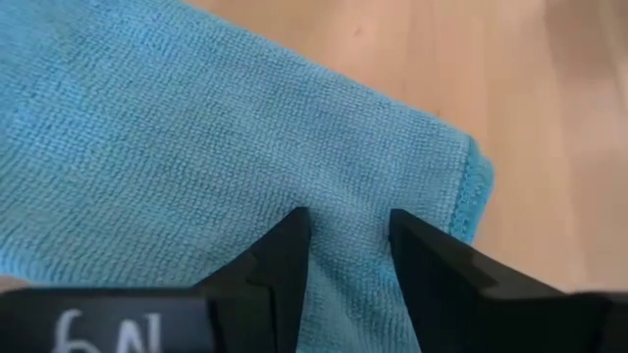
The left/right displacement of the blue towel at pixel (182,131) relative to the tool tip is 5.8 cm to the left.
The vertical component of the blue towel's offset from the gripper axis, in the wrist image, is 3.1 cm up.
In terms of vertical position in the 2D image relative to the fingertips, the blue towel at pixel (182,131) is further up.
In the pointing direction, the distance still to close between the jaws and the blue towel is 1.6 cm.
